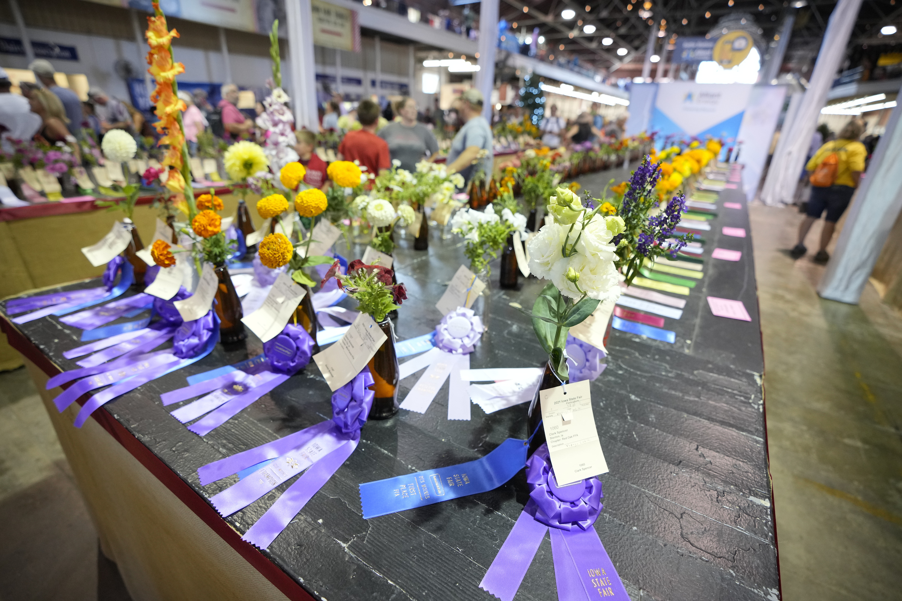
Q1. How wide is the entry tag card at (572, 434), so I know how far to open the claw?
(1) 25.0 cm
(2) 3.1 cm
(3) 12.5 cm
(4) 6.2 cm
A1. (4)

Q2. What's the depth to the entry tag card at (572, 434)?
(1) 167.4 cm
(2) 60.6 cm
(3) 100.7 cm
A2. (2)

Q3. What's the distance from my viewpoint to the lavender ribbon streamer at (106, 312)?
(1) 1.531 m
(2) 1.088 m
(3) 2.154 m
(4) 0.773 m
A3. (2)

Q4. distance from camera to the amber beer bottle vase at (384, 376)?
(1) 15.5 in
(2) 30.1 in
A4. (2)

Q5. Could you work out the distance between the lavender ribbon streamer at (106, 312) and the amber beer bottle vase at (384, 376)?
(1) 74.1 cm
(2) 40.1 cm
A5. (1)

